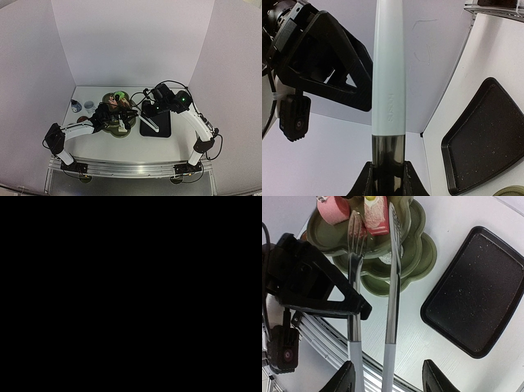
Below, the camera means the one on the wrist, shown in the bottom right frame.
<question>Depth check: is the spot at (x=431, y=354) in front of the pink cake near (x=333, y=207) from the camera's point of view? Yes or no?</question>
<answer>No</answer>
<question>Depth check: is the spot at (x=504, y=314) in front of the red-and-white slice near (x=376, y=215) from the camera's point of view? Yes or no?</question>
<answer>No</answer>
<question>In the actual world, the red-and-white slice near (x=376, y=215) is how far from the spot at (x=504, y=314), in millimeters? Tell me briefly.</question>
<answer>The distance separating the red-and-white slice near (x=376, y=215) and the spot at (x=504, y=314) is roughly 428mm.</answer>
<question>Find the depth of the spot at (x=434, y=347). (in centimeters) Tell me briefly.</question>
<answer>The z-distance from the camera to the spot at (x=434, y=347) is 40cm.</answer>
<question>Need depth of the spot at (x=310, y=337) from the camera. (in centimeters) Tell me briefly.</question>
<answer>The depth of the spot at (x=310, y=337) is 49cm.</answer>
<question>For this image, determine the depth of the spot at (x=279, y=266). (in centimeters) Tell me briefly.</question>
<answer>The spot at (x=279, y=266) lies at roughly 11cm from the camera.</answer>
